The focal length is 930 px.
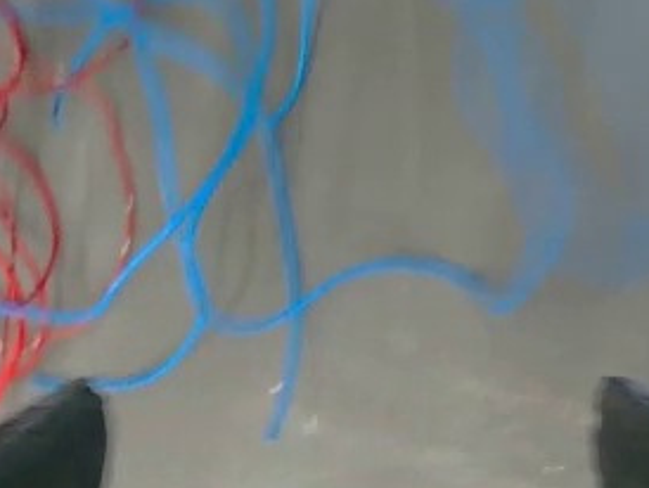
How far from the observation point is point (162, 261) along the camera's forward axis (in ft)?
1.028

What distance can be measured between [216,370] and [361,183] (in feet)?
0.263

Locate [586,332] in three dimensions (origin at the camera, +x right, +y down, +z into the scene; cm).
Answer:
(7.3, 2.5, 25.5)

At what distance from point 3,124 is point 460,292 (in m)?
0.177

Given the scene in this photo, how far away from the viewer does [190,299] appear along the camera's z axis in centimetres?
30.9

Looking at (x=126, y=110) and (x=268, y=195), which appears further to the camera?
(x=126, y=110)

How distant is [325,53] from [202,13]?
0.150 ft

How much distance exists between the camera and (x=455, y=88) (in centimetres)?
26.7

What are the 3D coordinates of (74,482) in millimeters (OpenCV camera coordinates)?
(-35, 34, 133)

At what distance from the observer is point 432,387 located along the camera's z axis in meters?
0.276

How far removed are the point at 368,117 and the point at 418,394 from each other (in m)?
0.084

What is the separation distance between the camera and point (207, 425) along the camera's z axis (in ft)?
1.017

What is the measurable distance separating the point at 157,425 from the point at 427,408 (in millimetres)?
98

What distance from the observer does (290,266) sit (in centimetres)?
29.3

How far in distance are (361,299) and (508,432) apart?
59 mm

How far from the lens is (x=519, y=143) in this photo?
26.0 centimetres

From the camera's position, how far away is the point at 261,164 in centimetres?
29.5

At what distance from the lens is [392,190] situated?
277mm

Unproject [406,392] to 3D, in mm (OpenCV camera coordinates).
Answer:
(25, 45, 279)
